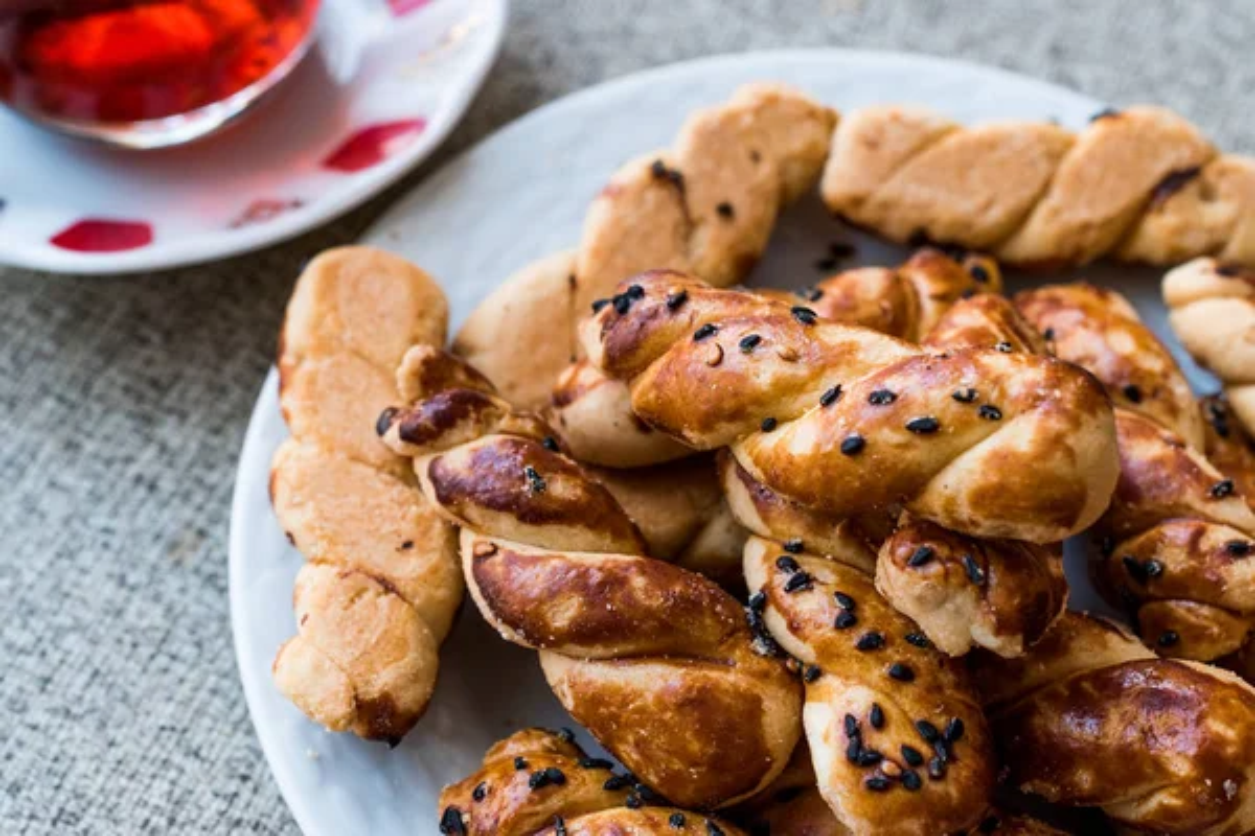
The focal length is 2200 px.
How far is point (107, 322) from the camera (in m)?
0.40
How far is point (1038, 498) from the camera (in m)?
0.29
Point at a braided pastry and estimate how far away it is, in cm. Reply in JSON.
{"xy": [864, 410], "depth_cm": 29.9}
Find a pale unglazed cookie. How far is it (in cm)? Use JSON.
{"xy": [358, 498], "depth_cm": 33.9}
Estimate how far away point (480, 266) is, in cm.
38.5
